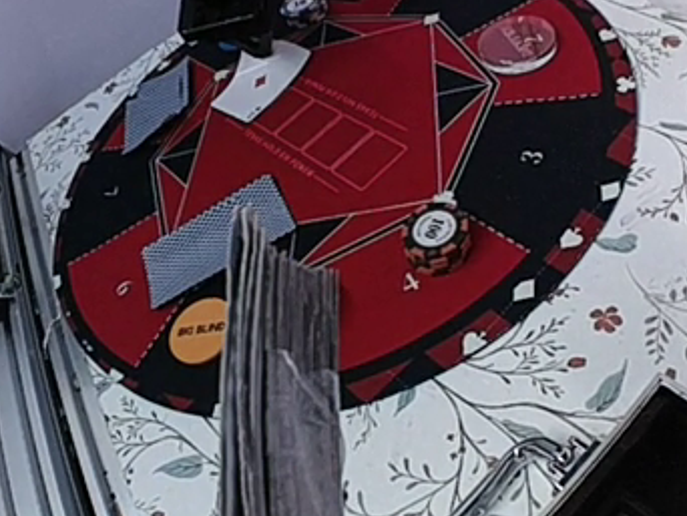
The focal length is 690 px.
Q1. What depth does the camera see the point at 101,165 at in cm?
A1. 60.0 cm

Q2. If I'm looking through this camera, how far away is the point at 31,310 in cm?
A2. 52.1 cm

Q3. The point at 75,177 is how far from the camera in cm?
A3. 60.6 cm

